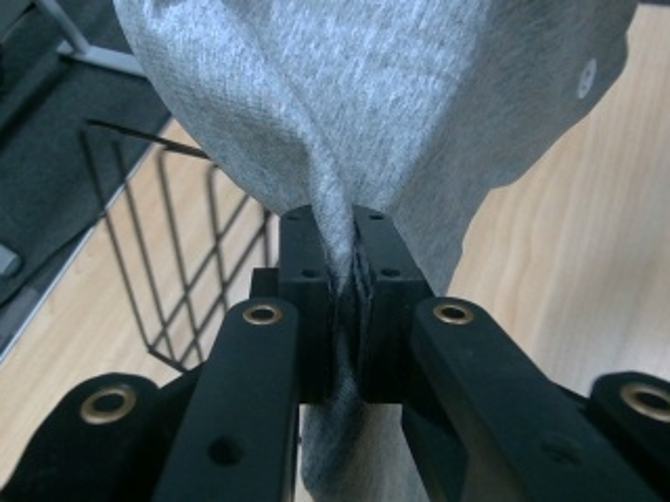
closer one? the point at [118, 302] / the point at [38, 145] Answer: the point at [118, 302]
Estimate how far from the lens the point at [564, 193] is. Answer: around 36.6 centimetres
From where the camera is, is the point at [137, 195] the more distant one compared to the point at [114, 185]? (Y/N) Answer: N
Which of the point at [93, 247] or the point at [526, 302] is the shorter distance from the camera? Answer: the point at [526, 302]
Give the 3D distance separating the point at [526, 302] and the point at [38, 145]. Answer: around 170.7 centimetres
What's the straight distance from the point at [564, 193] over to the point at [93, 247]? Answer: around 42.0 centimetres
